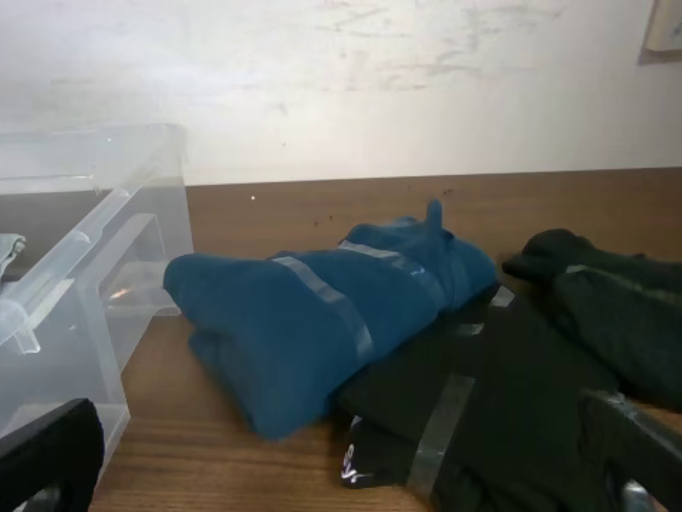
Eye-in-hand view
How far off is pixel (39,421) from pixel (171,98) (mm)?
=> 563
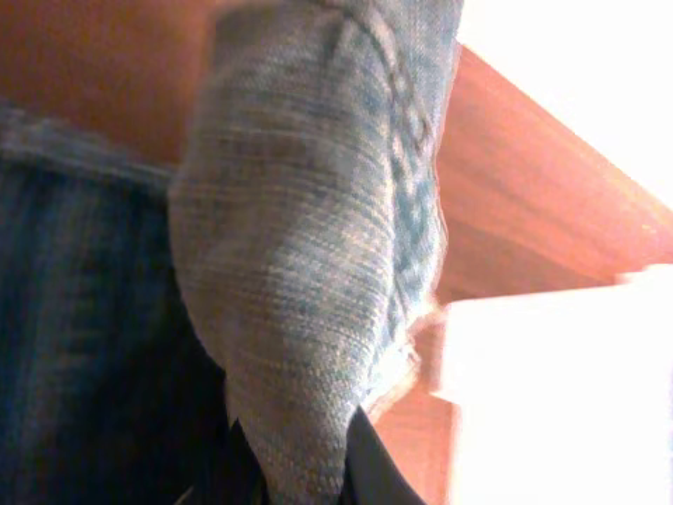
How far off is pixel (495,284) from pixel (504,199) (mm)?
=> 71
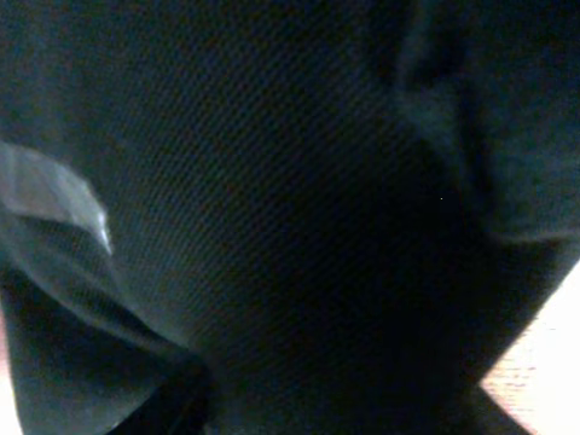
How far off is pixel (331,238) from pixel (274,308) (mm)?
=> 20
